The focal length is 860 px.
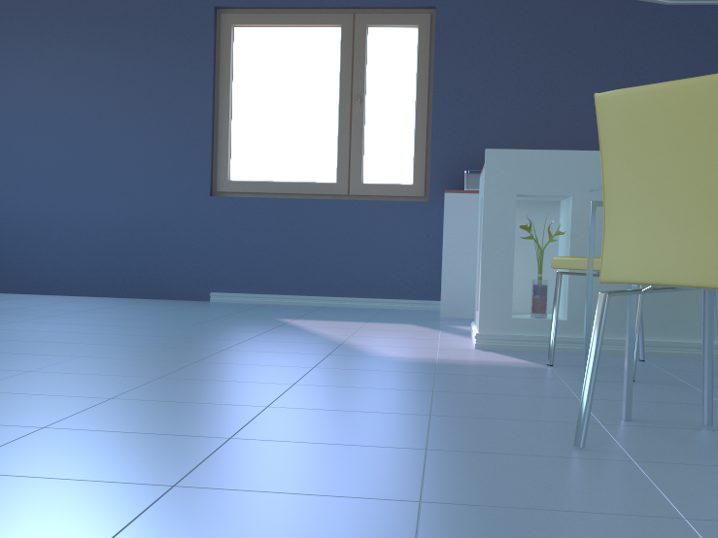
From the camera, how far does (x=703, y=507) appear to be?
1329 mm

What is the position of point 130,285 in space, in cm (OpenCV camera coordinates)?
(-156, 11, 589)

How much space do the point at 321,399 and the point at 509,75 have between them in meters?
3.92

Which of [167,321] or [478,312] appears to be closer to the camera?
[478,312]

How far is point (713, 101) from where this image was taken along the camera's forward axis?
1471 mm

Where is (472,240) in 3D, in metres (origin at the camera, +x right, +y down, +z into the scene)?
(0.66, -0.17, 5.05)

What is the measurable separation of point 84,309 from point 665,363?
124 inches

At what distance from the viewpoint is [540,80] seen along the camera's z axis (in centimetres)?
558

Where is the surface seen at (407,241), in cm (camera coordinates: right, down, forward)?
(32, -18, 568)

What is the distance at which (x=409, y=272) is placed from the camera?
5.69m

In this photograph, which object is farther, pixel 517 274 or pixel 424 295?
pixel 424 295

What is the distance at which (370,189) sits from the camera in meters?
5.75

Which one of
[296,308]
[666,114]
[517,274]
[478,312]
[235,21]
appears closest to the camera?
[666,114]

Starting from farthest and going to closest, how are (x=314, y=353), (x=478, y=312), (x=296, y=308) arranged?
(x=296, y=308) > (x=478, y=312) > (x=314, y=353)

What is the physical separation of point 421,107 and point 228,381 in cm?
364

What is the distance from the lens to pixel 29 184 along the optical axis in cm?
595

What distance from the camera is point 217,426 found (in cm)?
180

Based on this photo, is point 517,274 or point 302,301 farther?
point 302,301

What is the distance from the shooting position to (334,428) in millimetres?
1823

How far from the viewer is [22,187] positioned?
5.96 meters

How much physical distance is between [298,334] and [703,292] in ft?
6.99

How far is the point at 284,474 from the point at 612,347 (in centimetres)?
226

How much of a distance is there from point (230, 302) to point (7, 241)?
1641mm
